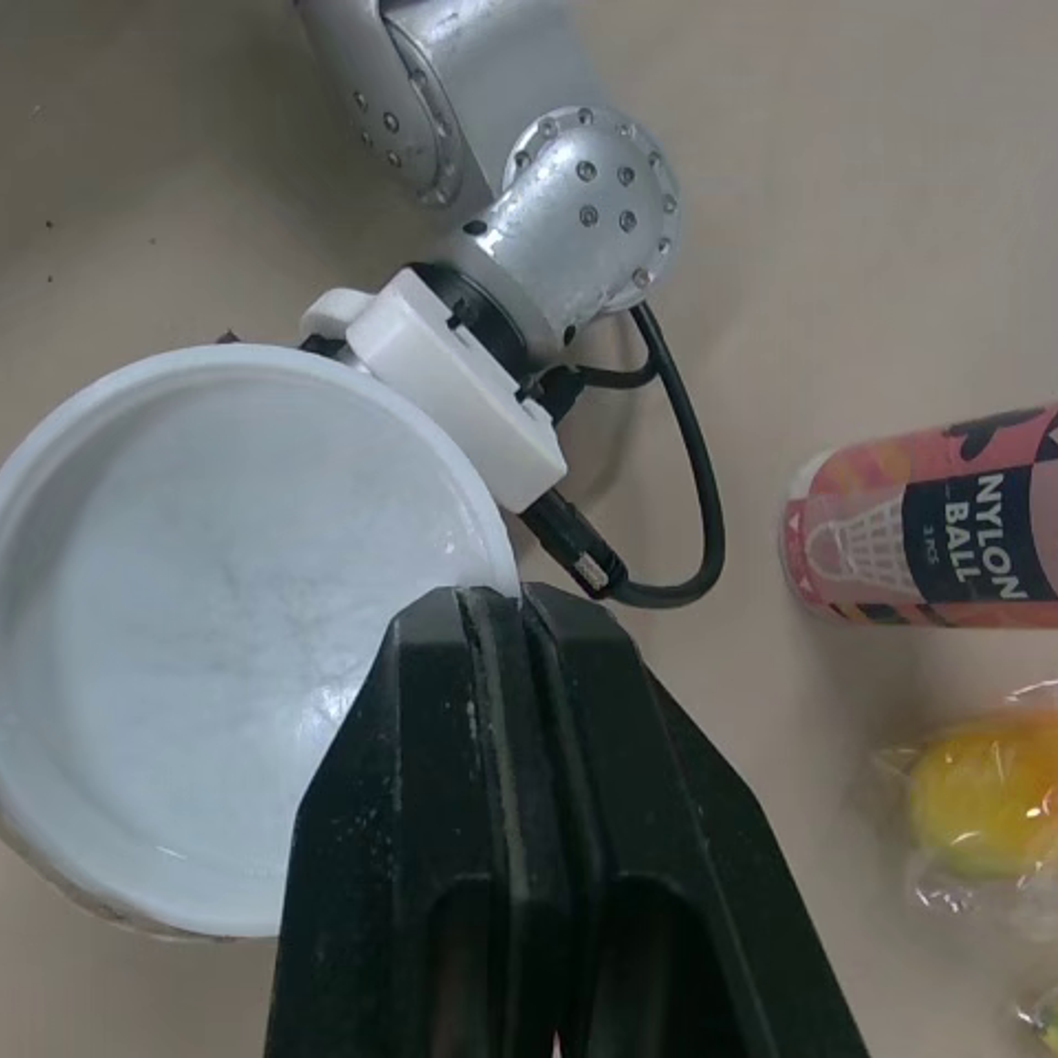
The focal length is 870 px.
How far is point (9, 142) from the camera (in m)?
0.24
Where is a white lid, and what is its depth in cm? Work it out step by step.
Location: (192, 556)
Edges: (33, 849), (366, 378)
Apparent size = √((366 - 33)² + (849 - 378)²) = 577 px
Physical size ≈ 6.4 cm
Depth = focal length × physical size / apparent size = 870 × 6.4 / 577 = 9.6 cm
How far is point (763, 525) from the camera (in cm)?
31.5
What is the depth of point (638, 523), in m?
0.30
